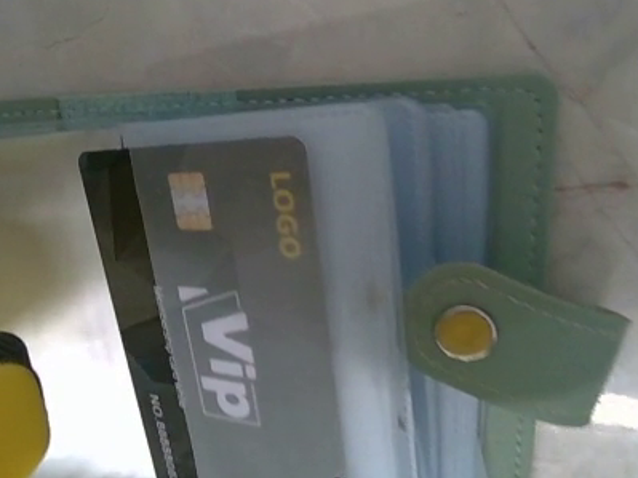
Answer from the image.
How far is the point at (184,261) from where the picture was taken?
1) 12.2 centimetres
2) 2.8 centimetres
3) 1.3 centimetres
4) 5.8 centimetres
1
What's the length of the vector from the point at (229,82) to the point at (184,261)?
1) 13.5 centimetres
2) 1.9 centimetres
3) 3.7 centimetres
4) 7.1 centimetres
3
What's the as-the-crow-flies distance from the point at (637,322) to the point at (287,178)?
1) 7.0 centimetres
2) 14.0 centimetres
1
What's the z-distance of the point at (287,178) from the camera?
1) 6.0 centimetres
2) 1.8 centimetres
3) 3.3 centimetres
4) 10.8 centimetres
4
